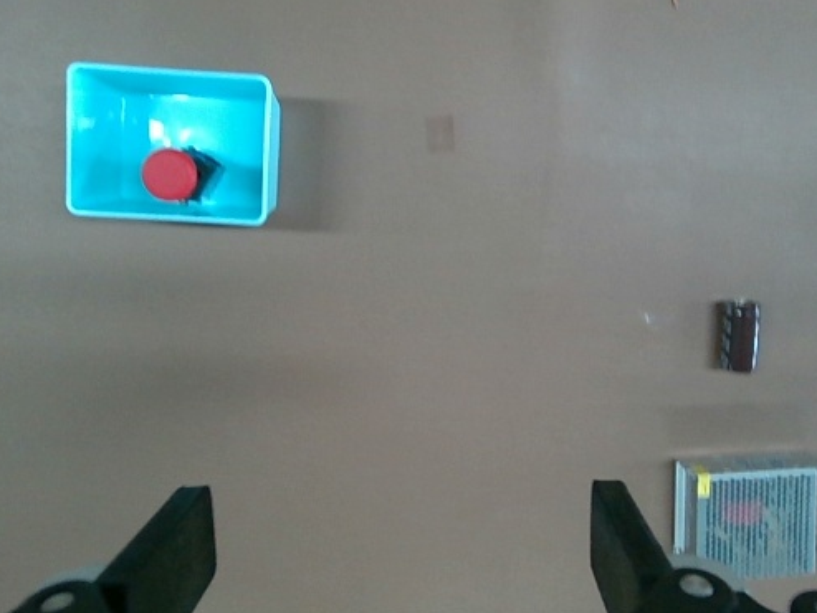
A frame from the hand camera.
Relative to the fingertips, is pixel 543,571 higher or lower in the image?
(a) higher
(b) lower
b
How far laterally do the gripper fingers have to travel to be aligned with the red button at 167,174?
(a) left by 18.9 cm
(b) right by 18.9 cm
a
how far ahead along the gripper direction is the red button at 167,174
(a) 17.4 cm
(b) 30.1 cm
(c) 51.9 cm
b
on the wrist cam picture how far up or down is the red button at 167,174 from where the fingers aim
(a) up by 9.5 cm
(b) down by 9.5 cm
a
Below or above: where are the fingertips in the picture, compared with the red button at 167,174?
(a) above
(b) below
b
